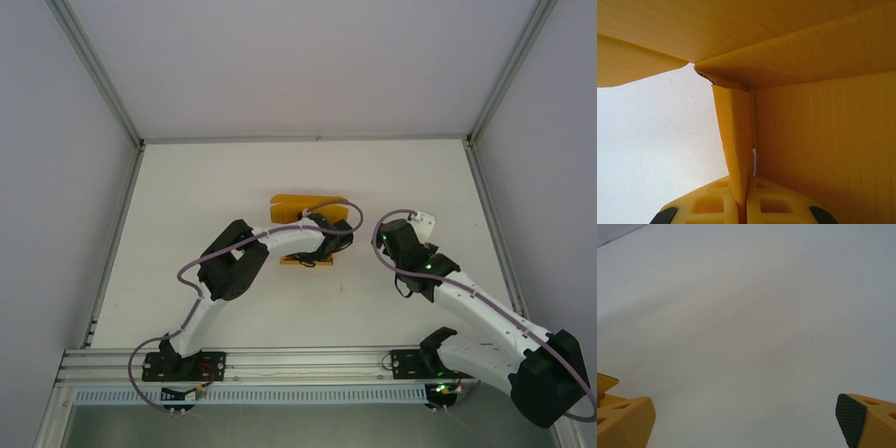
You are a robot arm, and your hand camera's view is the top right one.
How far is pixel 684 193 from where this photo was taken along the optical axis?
143 mm

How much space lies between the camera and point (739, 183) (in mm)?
70

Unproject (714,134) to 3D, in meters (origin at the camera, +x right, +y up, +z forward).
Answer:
(-0.020, -0.014, 0.121)

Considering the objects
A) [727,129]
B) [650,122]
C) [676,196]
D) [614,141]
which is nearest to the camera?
[727,129]

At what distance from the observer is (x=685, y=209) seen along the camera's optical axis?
6.2 cm

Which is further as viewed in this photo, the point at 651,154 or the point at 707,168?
the point at 651,154

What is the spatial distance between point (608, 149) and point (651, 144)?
0.372ft

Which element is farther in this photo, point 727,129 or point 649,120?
point 649,120

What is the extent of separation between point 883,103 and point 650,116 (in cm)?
16.9

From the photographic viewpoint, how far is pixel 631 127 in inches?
7.75

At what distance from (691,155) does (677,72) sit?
63 millimetres

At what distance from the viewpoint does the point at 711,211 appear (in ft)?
0.236

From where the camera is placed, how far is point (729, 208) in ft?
0.207

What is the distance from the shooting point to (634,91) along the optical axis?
190mm

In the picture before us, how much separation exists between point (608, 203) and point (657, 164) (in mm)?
145

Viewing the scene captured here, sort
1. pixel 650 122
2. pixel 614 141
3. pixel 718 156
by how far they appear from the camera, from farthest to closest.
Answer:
pixel 614 141 > pixel 650 122 > pixel 718 156

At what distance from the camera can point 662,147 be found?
160 mm

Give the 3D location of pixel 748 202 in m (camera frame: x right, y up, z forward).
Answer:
(0.001, -0.031, 0.067)

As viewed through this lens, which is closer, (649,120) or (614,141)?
(649,120)

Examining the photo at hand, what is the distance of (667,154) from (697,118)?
0.051 meters

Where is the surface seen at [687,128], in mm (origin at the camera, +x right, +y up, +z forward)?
(-43, -12, 139)

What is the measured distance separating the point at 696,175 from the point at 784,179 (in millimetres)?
68

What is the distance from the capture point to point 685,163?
0.141 meters
